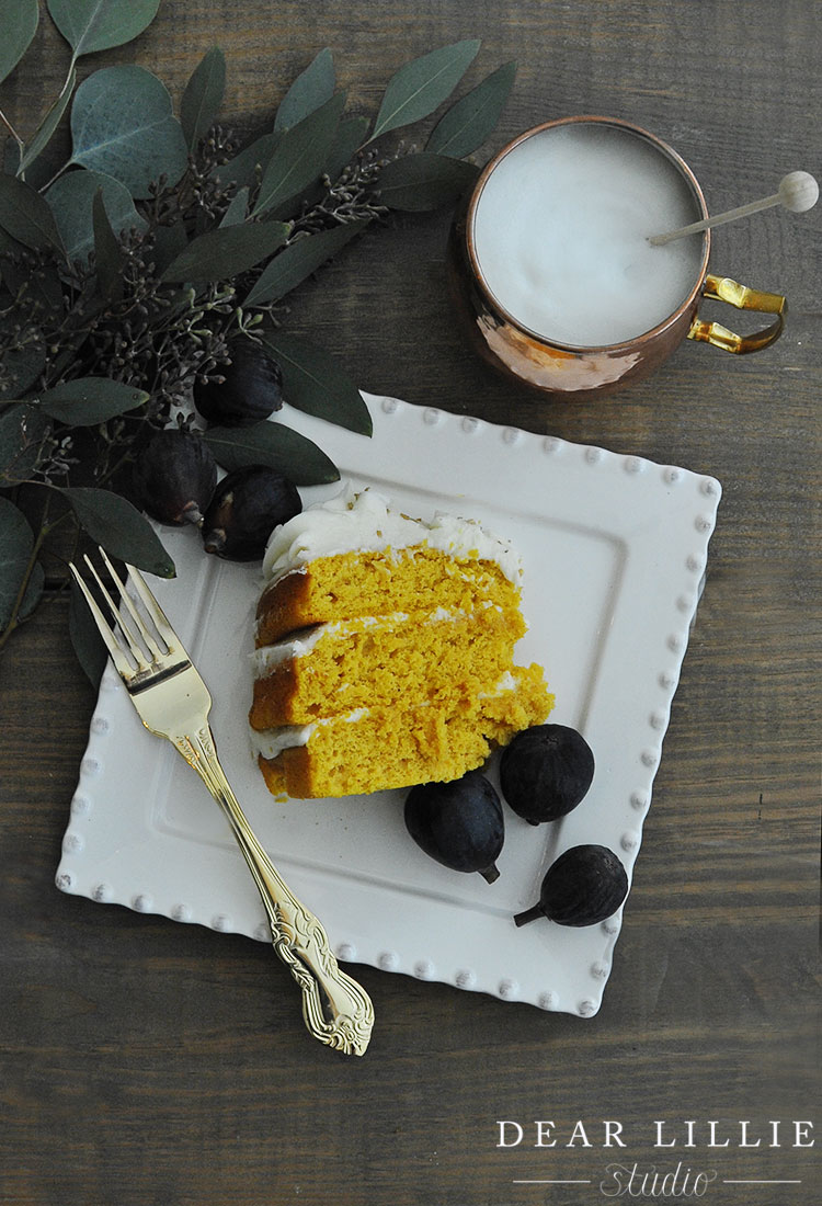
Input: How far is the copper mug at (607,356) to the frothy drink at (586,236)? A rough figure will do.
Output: About 4 centimetres.
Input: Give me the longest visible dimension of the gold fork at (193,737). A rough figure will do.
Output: Somewhere around 19 centimetres.
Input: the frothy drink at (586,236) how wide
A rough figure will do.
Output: About 7 centimetres.
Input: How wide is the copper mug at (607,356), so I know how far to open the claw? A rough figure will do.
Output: Approximately 9 centimetres.
